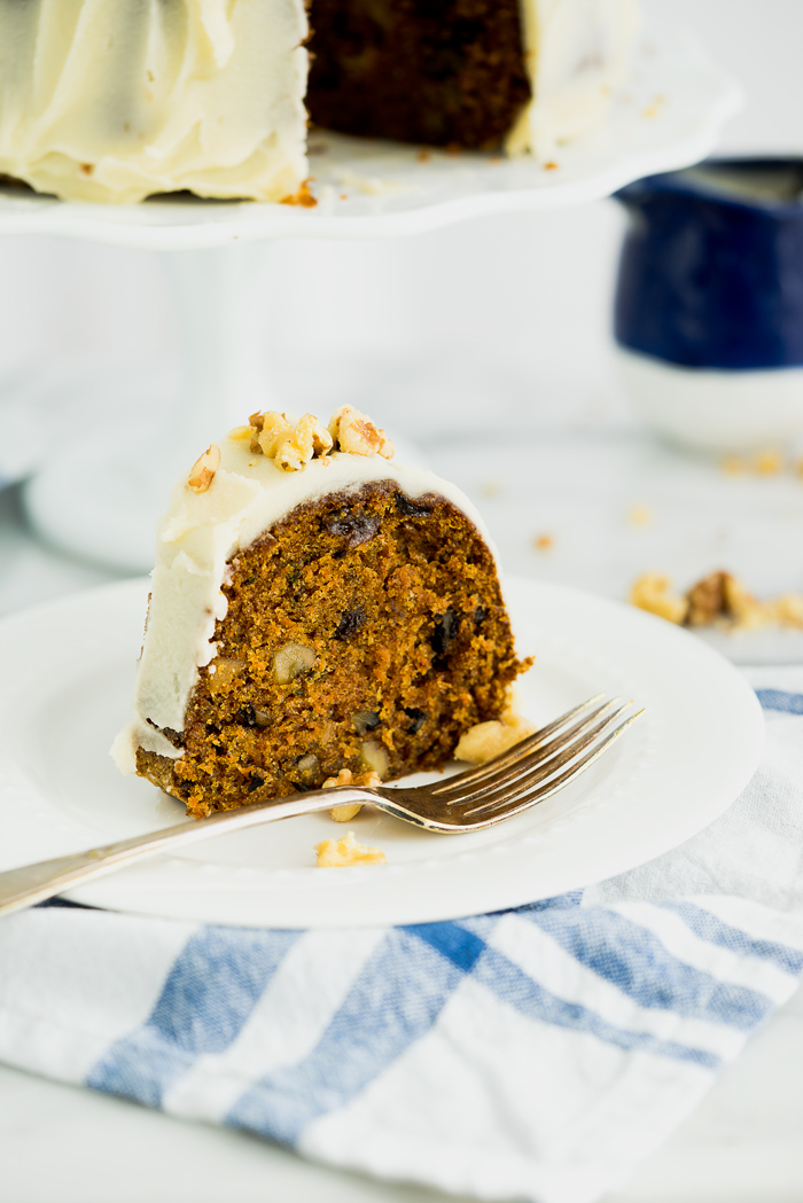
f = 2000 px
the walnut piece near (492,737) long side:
2.1 cm
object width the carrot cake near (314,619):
9.9 cm
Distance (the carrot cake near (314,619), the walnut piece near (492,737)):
5.5 cm
